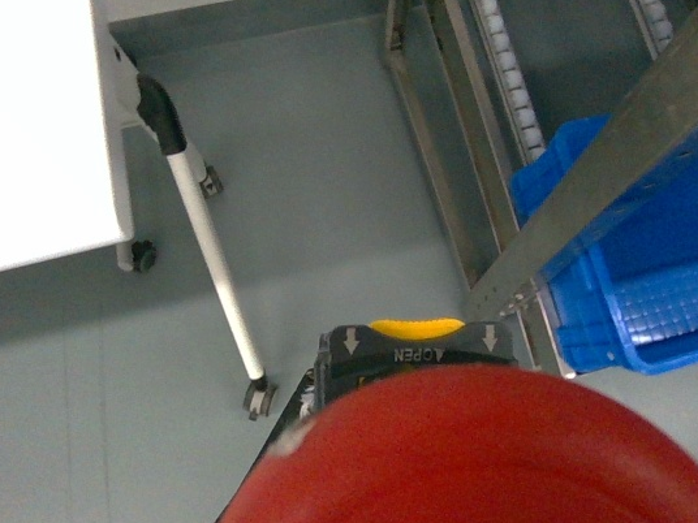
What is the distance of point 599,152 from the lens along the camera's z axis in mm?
432

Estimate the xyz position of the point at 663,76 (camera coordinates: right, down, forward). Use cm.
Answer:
(19.8, -11.7, 33.0)

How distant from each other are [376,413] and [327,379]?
0.023 m

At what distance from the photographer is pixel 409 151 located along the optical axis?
3.686 ft

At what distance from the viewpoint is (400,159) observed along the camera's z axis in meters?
1.118

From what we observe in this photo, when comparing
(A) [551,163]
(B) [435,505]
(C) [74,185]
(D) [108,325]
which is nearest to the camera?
(B) [435,505]

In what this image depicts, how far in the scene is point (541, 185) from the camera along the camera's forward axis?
71.4 cm

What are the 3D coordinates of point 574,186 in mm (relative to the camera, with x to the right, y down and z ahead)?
(211, -70, 490)

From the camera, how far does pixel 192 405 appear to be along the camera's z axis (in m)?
0.972

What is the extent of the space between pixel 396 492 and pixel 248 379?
96.2 centimetres

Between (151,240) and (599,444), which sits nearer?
(599,444)

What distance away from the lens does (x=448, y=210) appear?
100.8cm

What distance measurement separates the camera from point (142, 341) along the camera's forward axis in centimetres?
100.5

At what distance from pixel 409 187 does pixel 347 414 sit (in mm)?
1044

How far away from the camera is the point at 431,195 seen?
1.090 meters

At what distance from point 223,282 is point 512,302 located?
43.0 cm

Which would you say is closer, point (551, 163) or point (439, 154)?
point (551, 163)
